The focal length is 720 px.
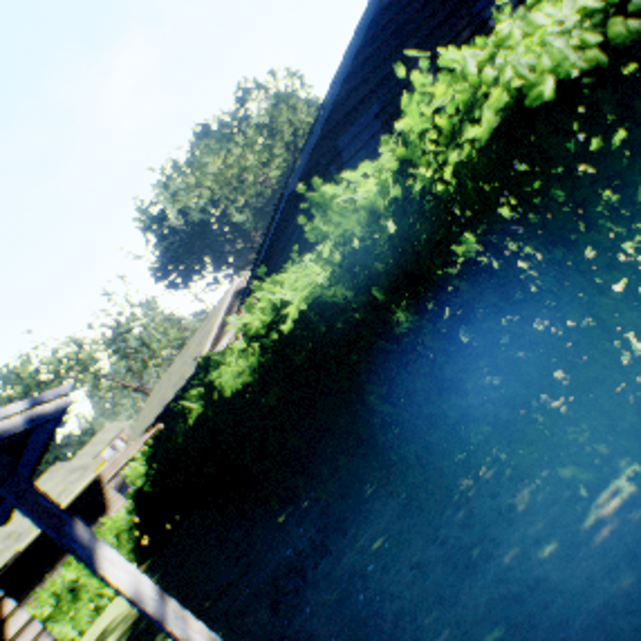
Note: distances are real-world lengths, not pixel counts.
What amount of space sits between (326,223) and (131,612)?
20.9 meters

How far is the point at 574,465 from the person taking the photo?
530cm

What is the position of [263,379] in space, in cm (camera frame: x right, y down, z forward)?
(-57, 62, 794)

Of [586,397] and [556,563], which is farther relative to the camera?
[556,563]

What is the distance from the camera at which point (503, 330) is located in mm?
4467

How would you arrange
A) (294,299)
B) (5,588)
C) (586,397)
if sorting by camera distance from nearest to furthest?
(586,397) → (294,299) → (5,588)

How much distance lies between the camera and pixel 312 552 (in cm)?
1105

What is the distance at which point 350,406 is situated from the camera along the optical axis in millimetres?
7313

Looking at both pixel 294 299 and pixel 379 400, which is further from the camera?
pixel 379 400

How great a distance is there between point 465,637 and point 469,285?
9.43ft

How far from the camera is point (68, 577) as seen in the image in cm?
2971

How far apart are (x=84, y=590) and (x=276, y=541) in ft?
63.8

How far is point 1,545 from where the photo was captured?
1579 inches

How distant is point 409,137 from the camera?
3.51 m

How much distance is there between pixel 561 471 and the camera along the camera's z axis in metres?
5.13

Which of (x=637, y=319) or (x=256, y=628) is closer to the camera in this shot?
(x=637, y=319)

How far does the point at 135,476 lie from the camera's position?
27.8m

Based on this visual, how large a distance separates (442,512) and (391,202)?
4431mm

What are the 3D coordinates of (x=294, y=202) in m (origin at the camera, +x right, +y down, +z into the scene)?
(-0.55, -3.02, 18.24)

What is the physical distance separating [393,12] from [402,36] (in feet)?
2.05

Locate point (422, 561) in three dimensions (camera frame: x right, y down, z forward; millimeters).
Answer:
(1079, 2430, 7339)

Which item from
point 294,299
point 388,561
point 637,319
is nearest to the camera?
point 637,319

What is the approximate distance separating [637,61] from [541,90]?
1.87 feet
